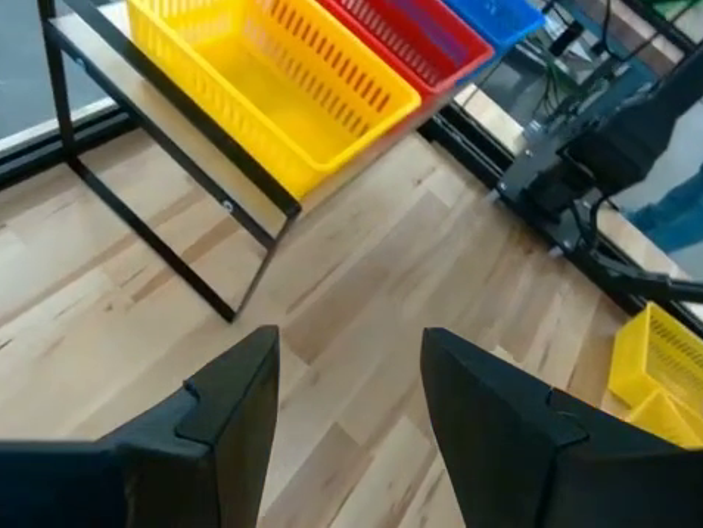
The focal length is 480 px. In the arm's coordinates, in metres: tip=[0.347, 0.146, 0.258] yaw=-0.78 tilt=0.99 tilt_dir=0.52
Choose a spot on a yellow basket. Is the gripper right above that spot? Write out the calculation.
Yellow basket: pixel (298, 90)
Where the gripper would land: (181, 503)
Offset right in the picture ≈ 0.018 m
Offset up in the picture ≈ 0.247 m
Picture right, in the arm's axes = (cos(yaw), sin(yaw)) = (cos(-0.78), sin(-0.78)) = (0.711, -0.703)
Picture up, in the arm's axes = (-sin(yaw), cos(yaw)) = (0.703, 0.711)
Move = offset right × picture right + offset up × picture up = 0.018 × (0.711, -0.703) + 0.247 × (0.703, 0.711) = (0.186, 0.163) m
Goal = tip + move = (0.347, 0.146) + (0.186, 0.163) = (0.533, 0.309) m
Length of the move = √(0.186² + 0.163²) = 0.247 m
Lined up (within 0.02 m)? 0.247 ≥ 0.02, so no
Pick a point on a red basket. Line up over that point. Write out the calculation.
Red basket: pixel (408, 27)
Where the gripper would land: (181, 503)
Offset right in the picture ≈ 0.112 m
Offset up in the picture ≈ 0.363 m
Picture right, in the arm's axes = (cos(yaw), sin(yaw)) = (cos(-0.78), sin(-0.78)) = (0.711, -0.703)
Picture up, in the arm's axes = (-sin(yaw), cos(yaw)) = (0.703, 0.711)
Move = offset right × picture right + offset up × picture up = 0.112 × (0.711, -0.703) + 0.363 × (0.703, 0.711) = (0.335, 0.179) m
Goal = tip + move = (0.347, 0.146) + (0.335, 0.179) = (0.682, 0.325) m
Length of the move = √(0.335² + 0.179²) = 0.380 m
Lined up before the move (within 0.02 m)? 0.380 ≥ 0.02, so no
